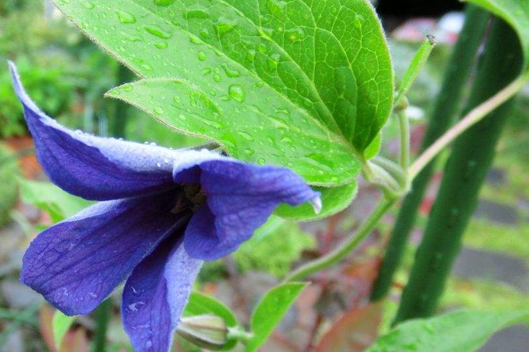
the purple petal at (158, 306) camera distance (mm) ... 130
